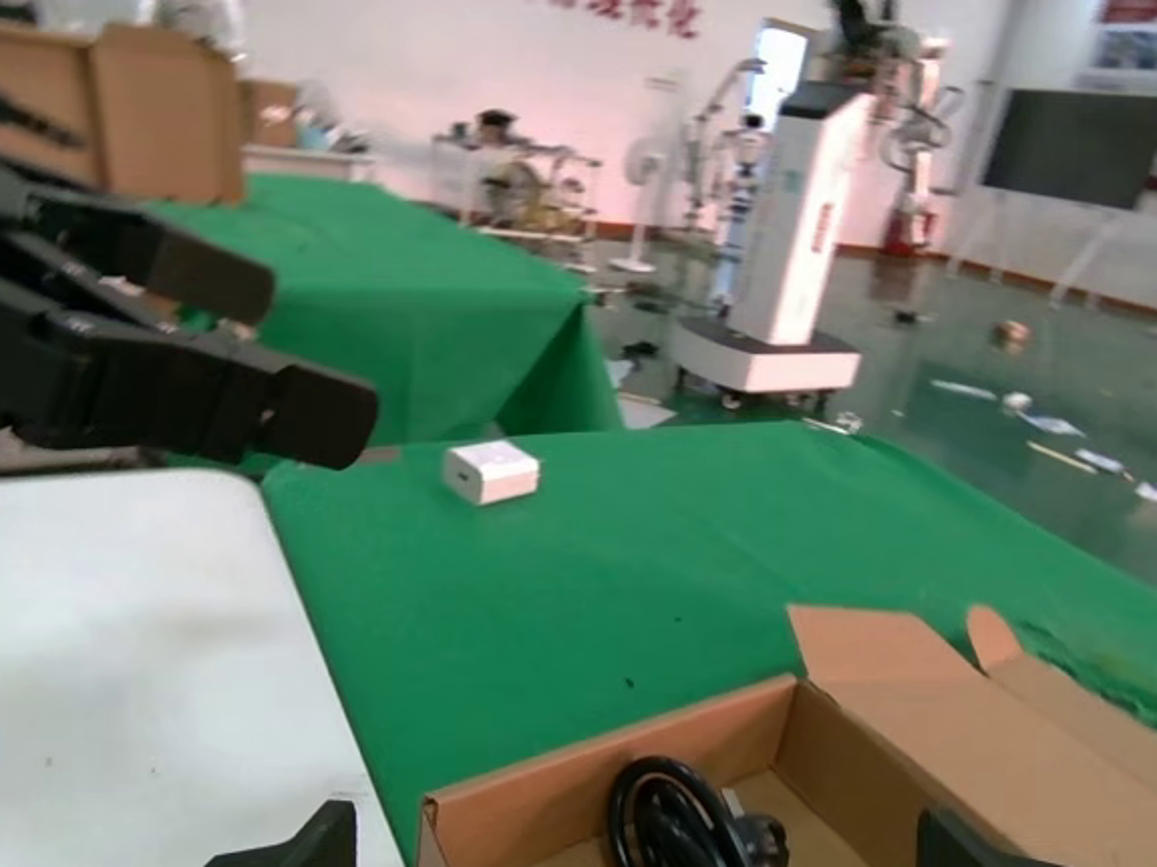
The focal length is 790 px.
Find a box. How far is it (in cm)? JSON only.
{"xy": [489, 471], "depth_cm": 55.4}
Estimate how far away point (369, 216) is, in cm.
157.5
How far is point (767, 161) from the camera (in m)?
3.004
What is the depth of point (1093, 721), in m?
0.432
